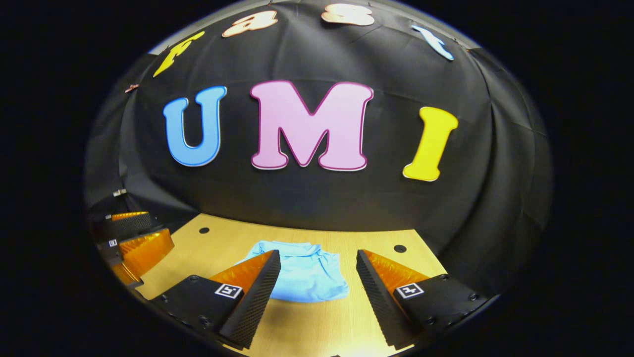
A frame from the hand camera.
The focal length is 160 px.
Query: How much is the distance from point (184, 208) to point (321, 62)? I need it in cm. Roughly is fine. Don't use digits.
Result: ninety-seven centimetres
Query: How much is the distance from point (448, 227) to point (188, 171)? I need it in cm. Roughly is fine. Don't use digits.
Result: one hundred twenty-three centimetres
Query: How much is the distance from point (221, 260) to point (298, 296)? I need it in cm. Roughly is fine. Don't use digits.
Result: thirty centimetres
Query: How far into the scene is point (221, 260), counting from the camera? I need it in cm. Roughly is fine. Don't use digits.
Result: forty-one centimetres
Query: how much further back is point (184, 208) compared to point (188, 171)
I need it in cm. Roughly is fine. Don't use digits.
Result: eleven centimetres
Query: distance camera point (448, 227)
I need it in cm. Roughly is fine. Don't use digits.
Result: fifty-five centimetres
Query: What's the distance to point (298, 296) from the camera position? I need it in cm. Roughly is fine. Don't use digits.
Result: thirty-two centimetres
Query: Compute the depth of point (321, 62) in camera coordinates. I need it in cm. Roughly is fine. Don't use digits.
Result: thirty-four centimetres
